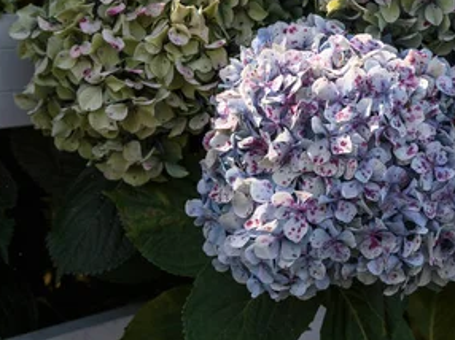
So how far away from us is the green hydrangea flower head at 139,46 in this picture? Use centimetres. Roughly 105.2 centimetres.
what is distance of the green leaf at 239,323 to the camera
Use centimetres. Roughly 98.3 centimetres.
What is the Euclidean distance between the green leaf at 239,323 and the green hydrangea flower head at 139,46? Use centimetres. Roughly 19.4 centimetres.
